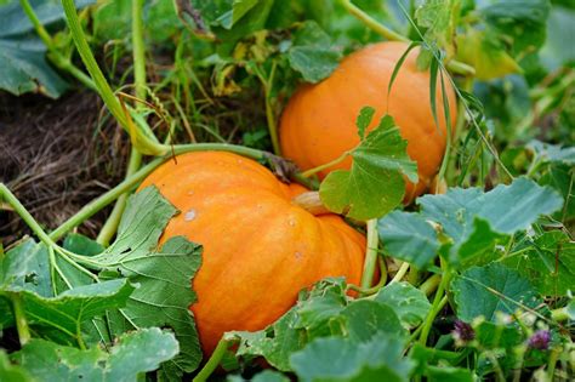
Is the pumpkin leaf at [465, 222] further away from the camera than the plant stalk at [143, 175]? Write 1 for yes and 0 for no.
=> 0
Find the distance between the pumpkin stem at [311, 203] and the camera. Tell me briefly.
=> Around 1.65 meters.
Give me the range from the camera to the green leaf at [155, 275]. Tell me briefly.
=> It's about 1.50 meters away.
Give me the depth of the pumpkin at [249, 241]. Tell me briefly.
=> It's 1.53 meters away.
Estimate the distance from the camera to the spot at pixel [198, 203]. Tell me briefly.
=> The camera is 1.57 meters from the spot at pixel [198, 203].
